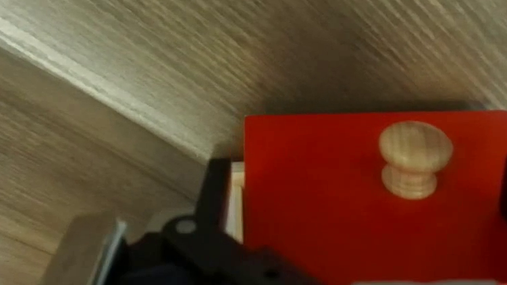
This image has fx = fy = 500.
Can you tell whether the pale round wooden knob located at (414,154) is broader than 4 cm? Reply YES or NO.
NO.
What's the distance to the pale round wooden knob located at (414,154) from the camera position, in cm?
Roughly 16.5 cm from the viewpoint.
